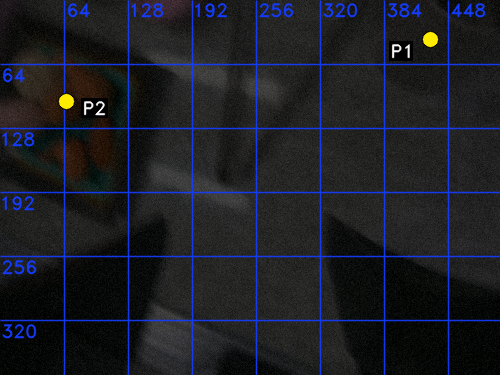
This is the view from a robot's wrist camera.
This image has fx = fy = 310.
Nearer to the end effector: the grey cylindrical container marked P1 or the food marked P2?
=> The grey cylindrical container
